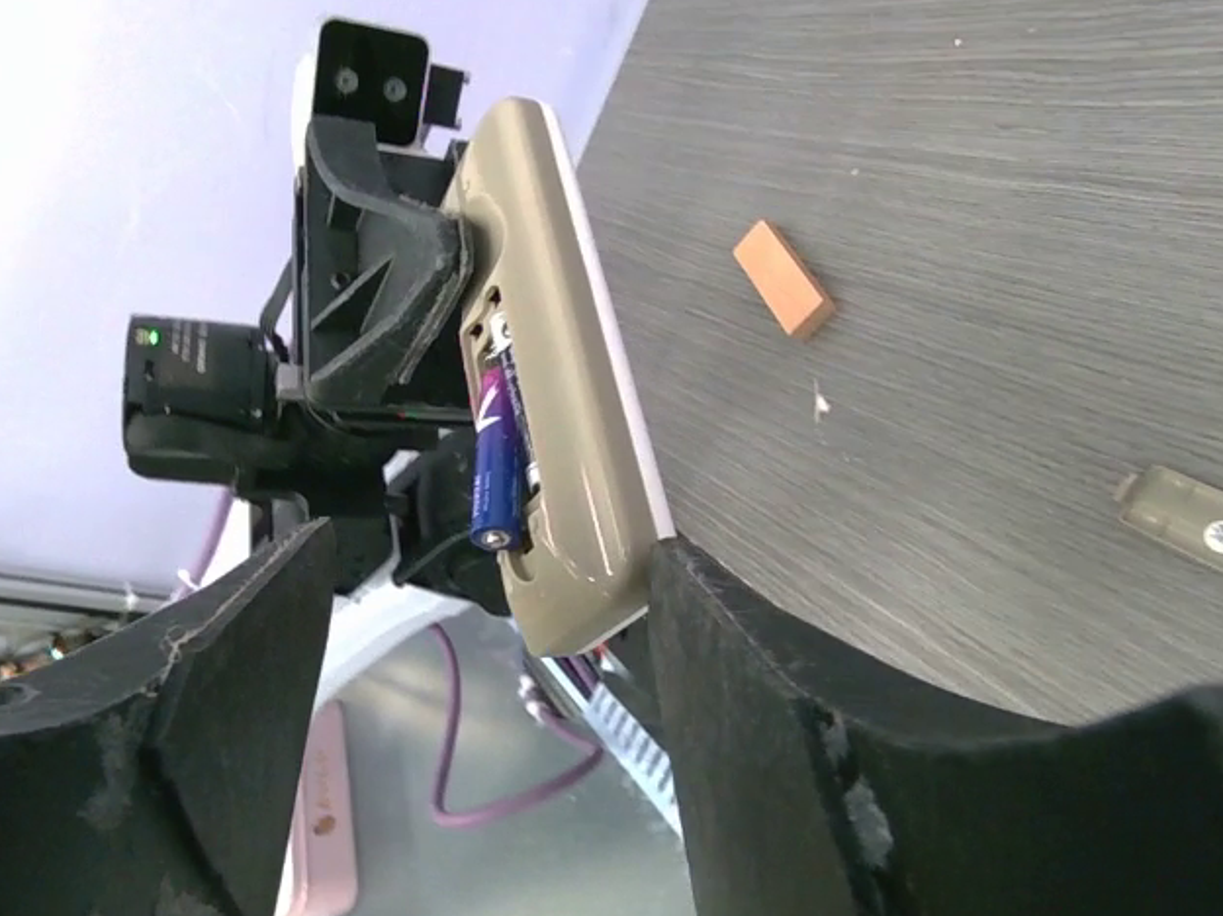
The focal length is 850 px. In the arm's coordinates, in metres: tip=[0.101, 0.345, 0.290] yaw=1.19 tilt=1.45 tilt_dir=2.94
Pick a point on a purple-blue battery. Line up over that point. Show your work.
Purple-blue battery: at (496, 486)
Going straight down, the gripper lands at: (579, 576)
Gap right in the picture ≈ -0.016 m
Gap up in the picture ≈ 0.023 m
Picture right, in the arm's axes = (cos(yaw), sin(yaw)) = (cos(1.19), sin(1.19)) = (0.372, 0.928)
Picture up, in the arm's axes = (-sin(yaw), cos(yaw)) = (-0.928, 0.372)
Move = gap right * picture right + gap up * picture up = -0.016 * (0.372, 0.928) + 0.023 * (-0.928, 0.372) = (-0.027, -0.006) m
Target = tip + move = (0.101, 0.345) + (-0.027, -0.006) = (0.074, 0.339) m
Length of the move = sqrt((-0.027)^2 + (-0.006)^2) = 0.028 m
Lined up already (within 0.02 m)? 0.028 >= 0.02, so no
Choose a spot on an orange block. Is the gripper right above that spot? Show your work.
Orange block: at (777, 274)
Going straight down, the gripper lands at: (579, 576)
Gap right in the picture ≈ -0.099 m (measured parallel to the ground, though from here the point appears right of the landing spot)
Gap up in the picture ≈ 0.242 m
Picture right, in the arm's axes = (cos(yaw), sin(yaw)) = (cos(1.19), sin(1.19)) = (0.372, 0.928)
Picture up, in the arm's axes = (-sin(yaw), cos(yaw)) = (-0.928, 0.372)
Move = gap right * picture right + gap up * picture up = -0.099 * (0.372, 0.928) + 0.242 * (-0.928, 0.372) = (-0.261, -0.002) m
Target = tip + move = (0.101, 0.345) + (-0.261, -0.002) = (-0.160, 0.343) m
Length of the move = sqrt((-0.261)^2 + (-0.002)^2) = 0.261 m
Lined up (within 0.02 m)? 0.261 >= 0.02, so no
